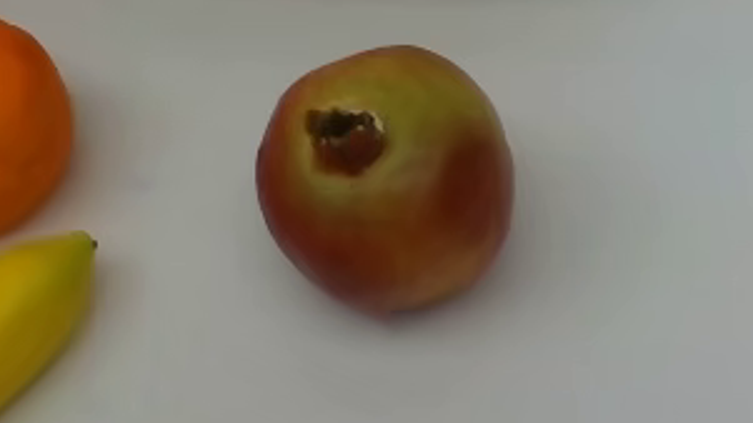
the red apple width across: 3 in.
the red apple depth: 16 in.
